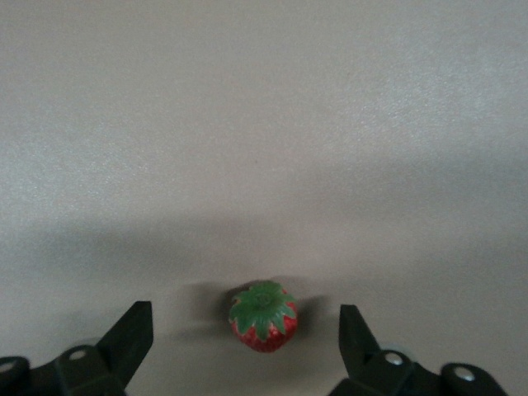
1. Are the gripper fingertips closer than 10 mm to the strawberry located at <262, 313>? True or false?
False
